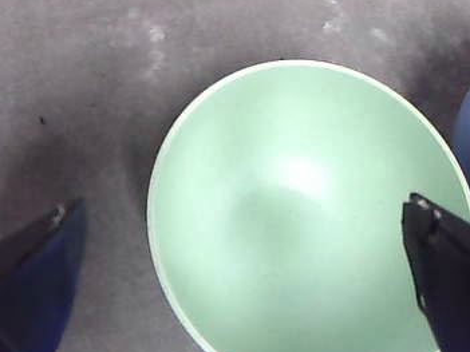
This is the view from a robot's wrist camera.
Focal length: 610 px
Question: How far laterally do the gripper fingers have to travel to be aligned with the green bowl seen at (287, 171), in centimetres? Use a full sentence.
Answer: The side offset from the fingertips to the green bowl seen at (287, 171) works out to 2.3 centimeters to the right.

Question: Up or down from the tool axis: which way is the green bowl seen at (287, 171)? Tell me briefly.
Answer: It's down.

